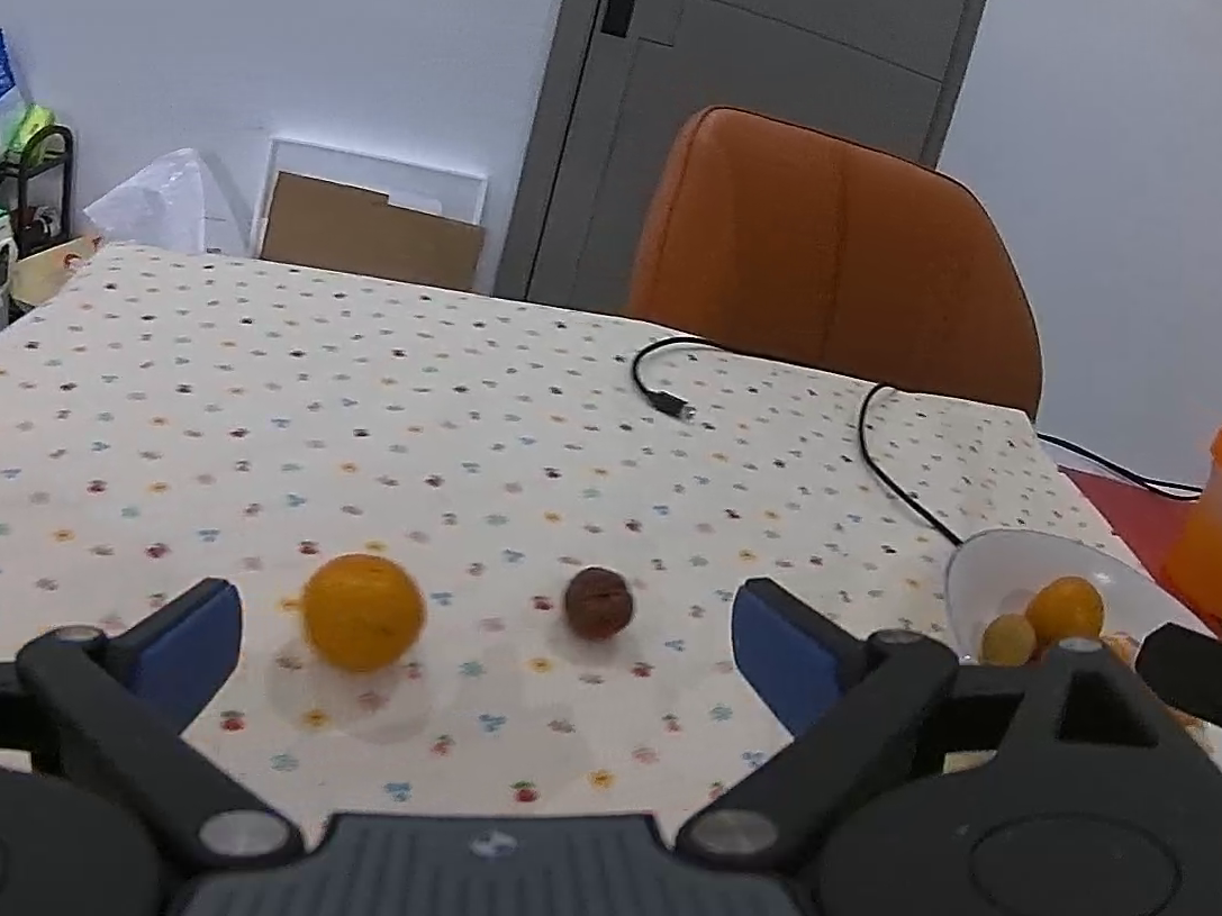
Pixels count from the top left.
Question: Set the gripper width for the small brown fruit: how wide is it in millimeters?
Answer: Approx. 26 mm.

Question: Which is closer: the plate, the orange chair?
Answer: The plate.

